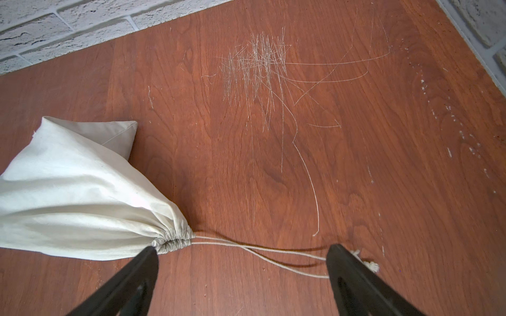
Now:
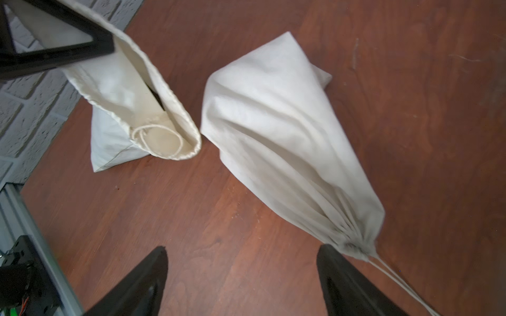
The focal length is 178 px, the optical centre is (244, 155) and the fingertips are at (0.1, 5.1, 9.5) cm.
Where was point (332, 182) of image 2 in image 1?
[139, 205]
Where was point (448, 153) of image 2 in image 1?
[219, 138]
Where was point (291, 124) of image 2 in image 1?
[81, 183]
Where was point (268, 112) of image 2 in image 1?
[56, 184]
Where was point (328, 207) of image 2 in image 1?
[138, 227]
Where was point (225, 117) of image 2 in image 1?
[12, 210]
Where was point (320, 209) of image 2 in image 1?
[131, 233]
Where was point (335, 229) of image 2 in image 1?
[150, 239]
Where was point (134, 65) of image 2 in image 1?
out of view
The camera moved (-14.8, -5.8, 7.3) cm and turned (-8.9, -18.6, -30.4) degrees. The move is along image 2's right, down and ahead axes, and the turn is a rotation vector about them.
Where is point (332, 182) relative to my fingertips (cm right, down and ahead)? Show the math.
In image 1: (139, 205)
Lens distortion: small
Corrected for the turn = (139, 205) rotated by (8.9, 18.6, 30.4) degrees = (203, 135)
Disparity in x = 203 - 332 = -129 px
Pixels from centre = 203 - 244 = -41 px
Depth = (focal length * move right - pixels from centre * move ahead) / disparity = (178 * (-14.8) - (-41) * 7.3) / (-129) = (-2634.4 - (-299.3)) / (-129) = -2335.1 / (-129) = 18.1 cm
Right of the camera ≈ 9.0 cm
Down from the camera ≈ 2.6 cm
Offset = (right, down, depth) - fingertips = (9.0, 2.6, 18.1) - (0.1, 5.1, 9.5) = (8.9, -2.5, 8.6) cm
Would the fingertips close on that exact spot? no
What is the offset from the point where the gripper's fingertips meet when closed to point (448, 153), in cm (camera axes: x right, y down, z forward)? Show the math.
In image 1: (219, 138)
Lens distortion: small
Corrected for the turn = (219, 138) rotated by (8.9, 18.6, 30.4) degrees = (295, 115)
Disparity in x = 295 - 448 = -153 px
Pixels from centre = 295 - 244 = 51 px
Depth = (focal length * move right - pixels from centre * move ahead) / disparity = (178 * (-14.8) - 51 * 7.3) / (-153) = (-2634.4 - 372.3) / (-153) = -3006.7 / (-153) = 19.7 cm
Right of the camera ≈ 22.7 cm
Down from the camera ≈ -0.1 cm
Offset = (right, down, depth) - fingertips = (22.7, -0.1, 19.7) - (0.1, 5.1, 9.5) = (22.6, -5.2, 10.2) cm
Would the fingertips close on that exact spot? no
